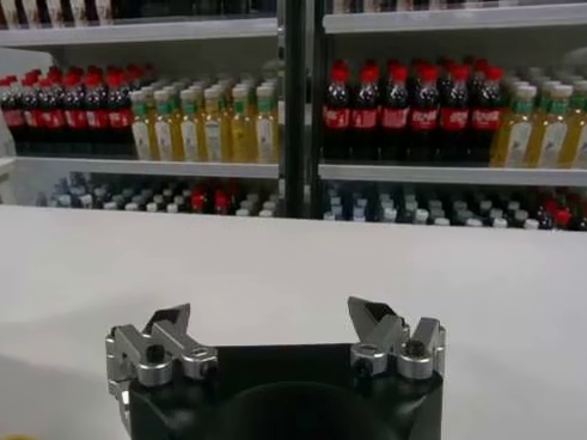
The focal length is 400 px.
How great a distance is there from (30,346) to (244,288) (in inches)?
8.18

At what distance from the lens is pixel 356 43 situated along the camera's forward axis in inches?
46.56

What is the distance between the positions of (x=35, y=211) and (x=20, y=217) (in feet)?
0.078

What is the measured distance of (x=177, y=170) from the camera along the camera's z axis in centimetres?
109.9

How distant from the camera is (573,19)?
0.878 m

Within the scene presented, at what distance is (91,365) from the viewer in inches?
12.67

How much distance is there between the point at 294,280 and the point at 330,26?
695 millimetres

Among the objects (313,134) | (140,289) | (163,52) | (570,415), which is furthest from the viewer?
(163,52)

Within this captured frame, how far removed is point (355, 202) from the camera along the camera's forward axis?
1227 millimetres

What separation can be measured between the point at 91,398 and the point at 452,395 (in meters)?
0.275

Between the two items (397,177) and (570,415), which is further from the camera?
(397,177)

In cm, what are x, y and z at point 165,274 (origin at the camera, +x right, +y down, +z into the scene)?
(-14.8, 6.3, 44.9)

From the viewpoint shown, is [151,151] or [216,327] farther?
[151,151]

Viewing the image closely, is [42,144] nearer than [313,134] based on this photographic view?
No

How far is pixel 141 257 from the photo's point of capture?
18.97 inches

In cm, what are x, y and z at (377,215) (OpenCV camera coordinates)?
(23.6, -1.2, 115.1)

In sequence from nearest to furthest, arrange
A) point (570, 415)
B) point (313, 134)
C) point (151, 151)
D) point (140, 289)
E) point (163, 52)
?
point (570, 415), point (140, 289), point (313, 134), point (151, 151), point (163, 52)

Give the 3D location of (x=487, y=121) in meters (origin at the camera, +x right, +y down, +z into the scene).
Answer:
(0.461, -0.236, 0.986)

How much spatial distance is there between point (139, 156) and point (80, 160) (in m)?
0.179

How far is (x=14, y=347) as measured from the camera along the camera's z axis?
0.338 meters

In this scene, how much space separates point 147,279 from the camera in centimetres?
43.8

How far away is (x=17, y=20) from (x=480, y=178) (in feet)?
4.285

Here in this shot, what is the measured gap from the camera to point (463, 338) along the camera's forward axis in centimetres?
36.1
